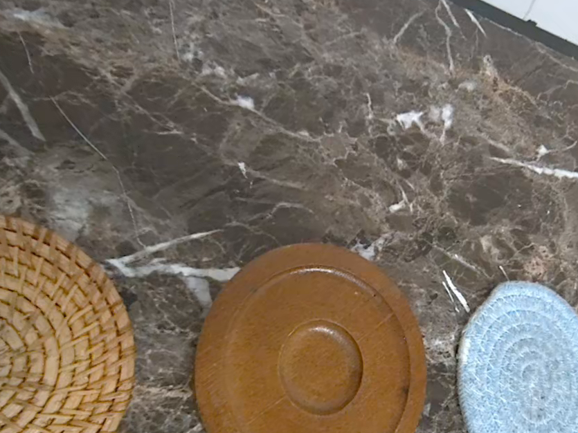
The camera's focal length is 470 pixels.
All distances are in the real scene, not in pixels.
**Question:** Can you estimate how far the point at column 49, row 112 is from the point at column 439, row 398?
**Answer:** approx 21.8 centimetres

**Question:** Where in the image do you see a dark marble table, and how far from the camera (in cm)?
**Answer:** column 360, row 94, 27.7 centimetres

